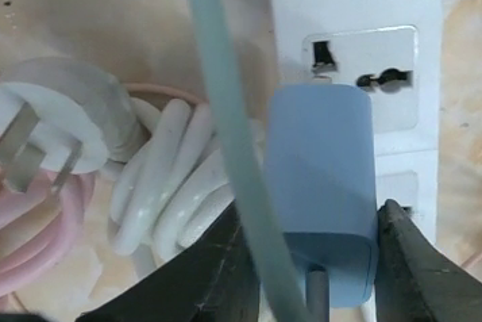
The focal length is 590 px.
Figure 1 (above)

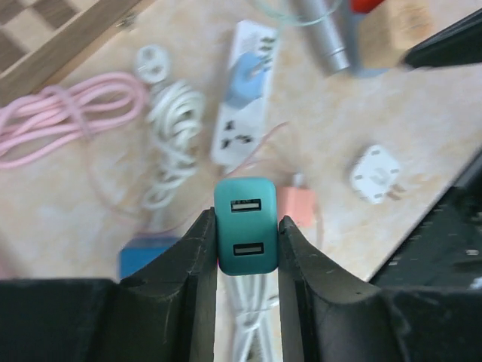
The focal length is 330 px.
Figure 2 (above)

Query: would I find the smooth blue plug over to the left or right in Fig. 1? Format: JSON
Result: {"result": "right"}
